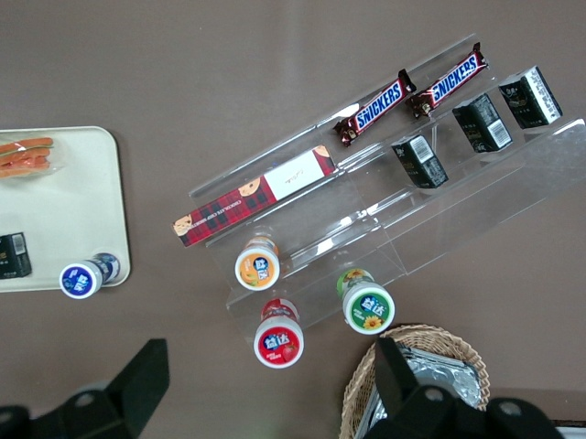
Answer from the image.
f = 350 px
Operator: What's the distance from my viewpoint to the point at (45,51) in millimeters?
Robot: 551
Operator: What's the distance from my viewpoint to the point at (125,273) in millimeters?
Robot: 595
Operator: What's the distance from my viewpoint to the point at (568,117) in millimeters?
Robot: 590
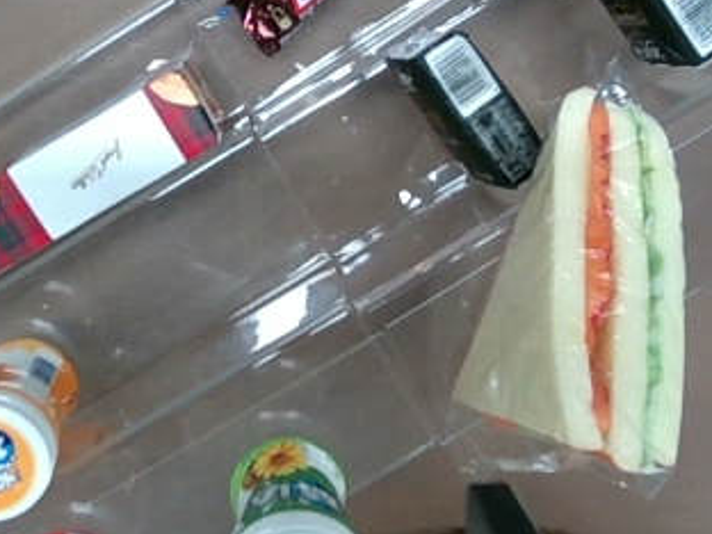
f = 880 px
Operator: What's the distance from my viewpoint to the point at (341,87) in millimeters?
Robot: 502
Operator: What's the distance from my viewpoint to the point at (122,128) in millimeters?
Robot: 388
Operator: What's the distance from my viewpoint to the point at (10,416) in millimeters?
Robot: 357
